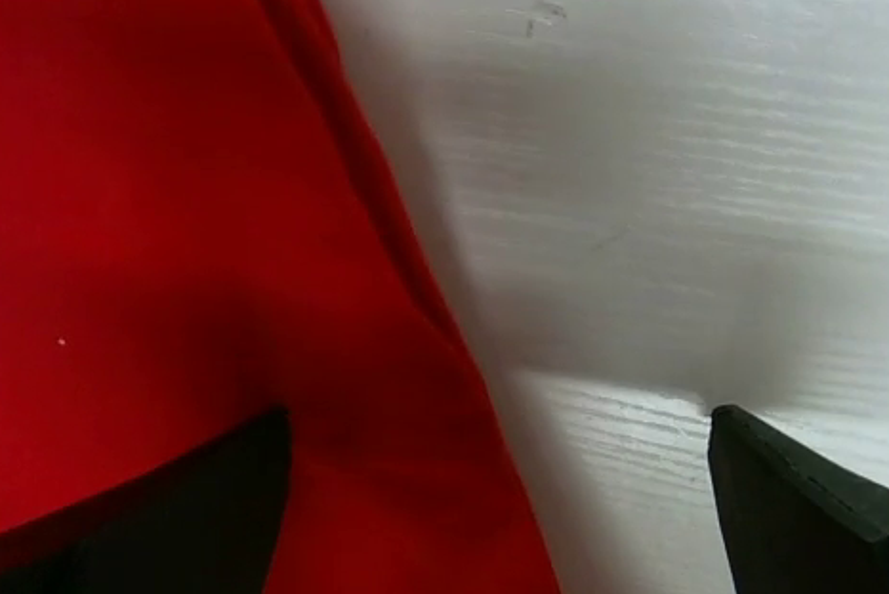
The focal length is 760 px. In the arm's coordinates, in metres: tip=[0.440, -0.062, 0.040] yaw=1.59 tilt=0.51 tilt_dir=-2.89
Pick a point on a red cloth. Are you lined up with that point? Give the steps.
Red cloth: pixel (121, 191)
Spot straight below the gripper: (504, 407)
Offset right in the picture ~ -0.070 m
Offset up in the picture ~ 0.046 m
Picture right, in the arm's axes = (cos(yaw), sin(yaw)) = (cos(1.59), sin(1.59)) = (-0.019, 1.000)
Picture up, in the arm's axes = (-sin(yaw), cos(yaw)) = (-1.000, -0.019)
Move = offset right * picture right + offset up * picture up = -0.070 * (-0.019, 1.000) + 0.046 * (-1.000, -0.019) = (-0.045, -0.071) m
Goal = tip + move = (0.440, -0.062) + (-0.045, -0.071) = (0.395, -0.133) m
Distance to move = sqrt((-0.045)**2 + (-0.071)**2) = 0.084 m
Lined up (within 0.02 m)? 0.084 >= 0.02, so no
